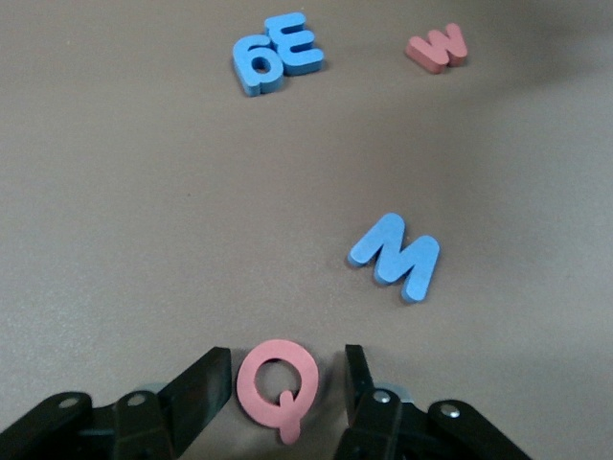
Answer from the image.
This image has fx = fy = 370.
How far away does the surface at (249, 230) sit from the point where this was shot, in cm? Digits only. 17
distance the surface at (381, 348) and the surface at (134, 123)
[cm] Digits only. 16
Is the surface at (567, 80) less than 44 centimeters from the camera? Yes
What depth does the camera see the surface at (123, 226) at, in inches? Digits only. 7
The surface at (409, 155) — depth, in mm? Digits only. 196
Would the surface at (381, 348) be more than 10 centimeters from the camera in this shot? Yes
